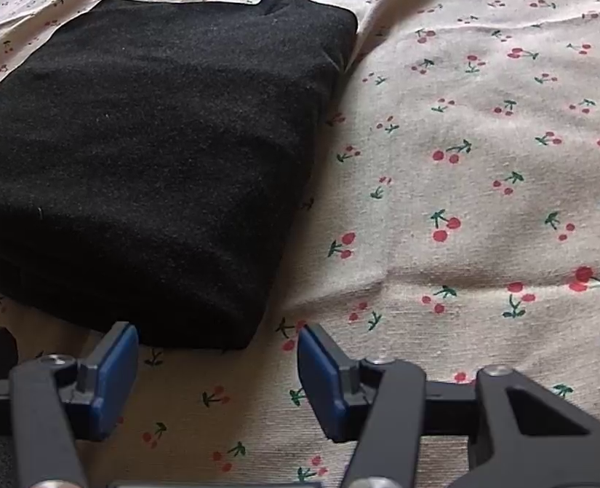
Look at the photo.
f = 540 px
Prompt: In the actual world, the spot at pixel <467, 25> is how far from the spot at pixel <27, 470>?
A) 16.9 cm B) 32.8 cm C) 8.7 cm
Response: B)

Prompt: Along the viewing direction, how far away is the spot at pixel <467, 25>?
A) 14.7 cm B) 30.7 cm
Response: B)

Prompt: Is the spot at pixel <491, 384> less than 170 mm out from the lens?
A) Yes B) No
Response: A)

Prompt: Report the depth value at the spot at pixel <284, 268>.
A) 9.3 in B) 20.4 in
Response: A)

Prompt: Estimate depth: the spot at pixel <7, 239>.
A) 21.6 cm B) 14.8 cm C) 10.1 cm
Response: A)

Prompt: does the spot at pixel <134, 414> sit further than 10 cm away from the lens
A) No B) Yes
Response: B)

